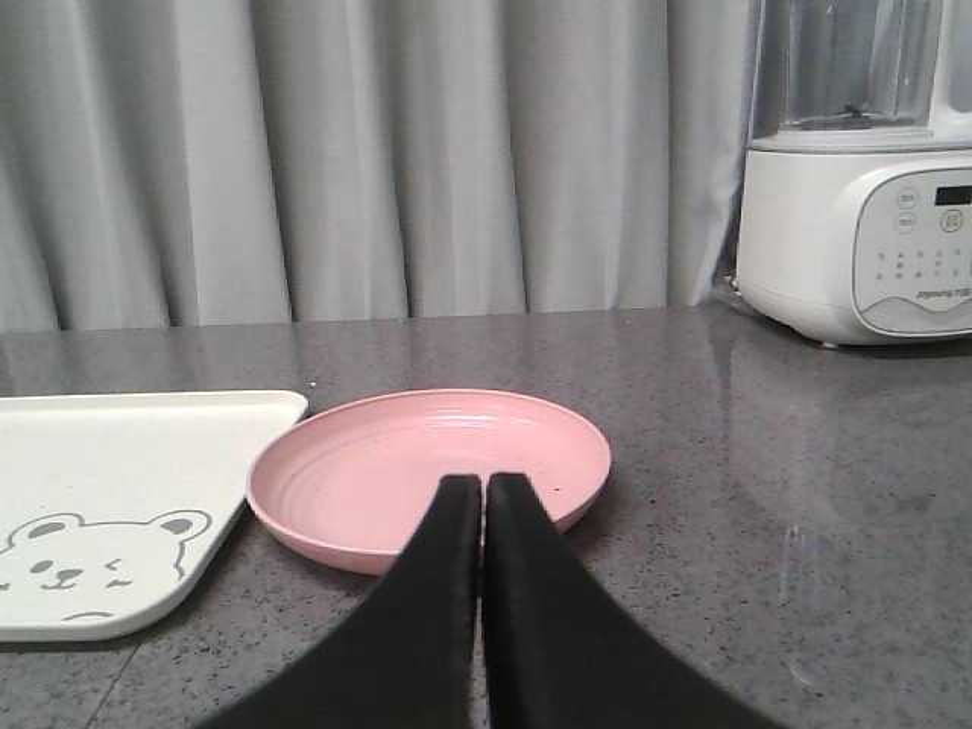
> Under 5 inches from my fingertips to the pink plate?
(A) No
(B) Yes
(A) No
